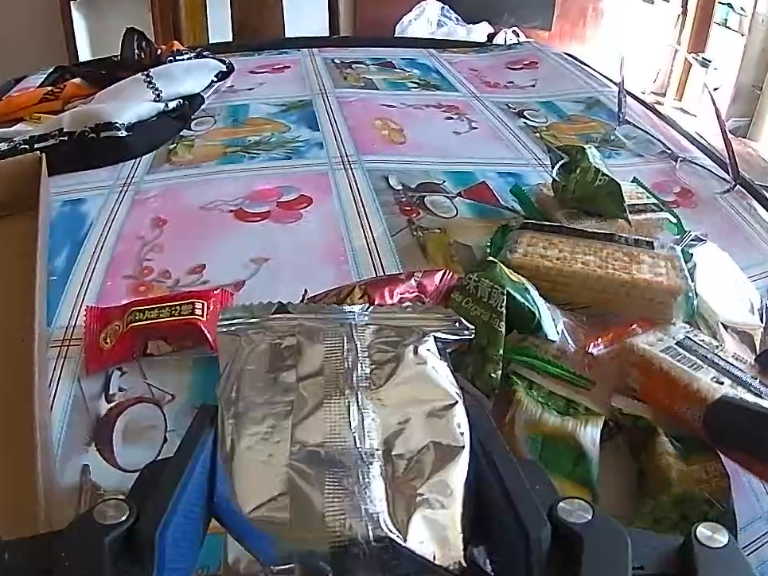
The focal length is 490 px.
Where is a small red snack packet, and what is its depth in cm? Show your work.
Pixel: (170, 323)
Endpoints: (154, 297), (162, 353)
Size in the image = √((162 - 154)² + (353 - 297)²) = 57 px
Physical size ≈ 2.4 cm
Distance = focal length × physical size / size in the image = 490 × 2.4 / 57 = 20.6 cm
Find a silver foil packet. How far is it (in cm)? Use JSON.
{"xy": [343, 410], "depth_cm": 10.2}
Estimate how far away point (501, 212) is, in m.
0.288
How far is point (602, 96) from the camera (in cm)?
44.3
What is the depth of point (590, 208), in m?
0.254
